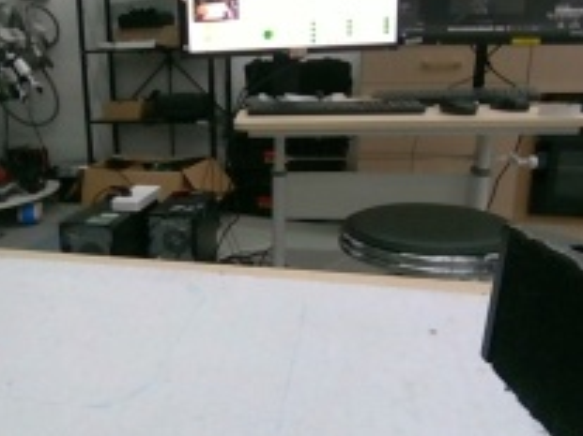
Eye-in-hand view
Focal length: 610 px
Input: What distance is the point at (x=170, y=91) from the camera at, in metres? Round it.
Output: 3.5 m
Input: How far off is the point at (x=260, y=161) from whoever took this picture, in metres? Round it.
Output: 3.0 m
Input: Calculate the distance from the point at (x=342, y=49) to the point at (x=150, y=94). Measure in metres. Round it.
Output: 1.9 m
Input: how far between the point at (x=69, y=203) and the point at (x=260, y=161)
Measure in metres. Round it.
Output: 1.2 m
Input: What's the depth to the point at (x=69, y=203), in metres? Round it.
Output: 3.3 m
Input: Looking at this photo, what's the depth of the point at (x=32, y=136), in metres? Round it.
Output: 3.5 m
